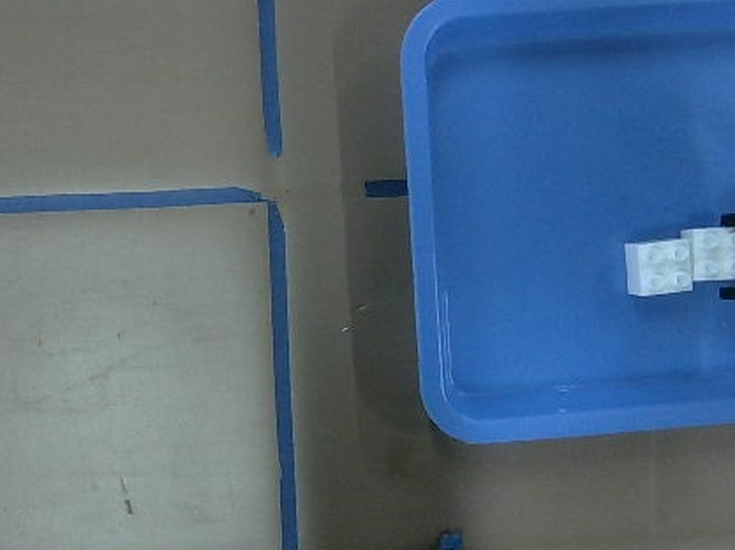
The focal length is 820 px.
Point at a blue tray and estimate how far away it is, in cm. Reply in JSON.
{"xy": [589, 118], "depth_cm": 50.8}
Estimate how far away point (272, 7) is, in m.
0.498
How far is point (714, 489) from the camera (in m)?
0.535
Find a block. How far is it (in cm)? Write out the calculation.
Position in the image: (660, 265)
Endpoints: (628, 270), (691, 264)
Span in pixels = √((691 - 628)² + (270 - 264)²) = 63 px
Physical span ≈ 3.7 cm
Distance = focal length × physical span / span in pixels = 820 × 3.7 / 63 = 48.2 cm
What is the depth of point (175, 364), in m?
0.516
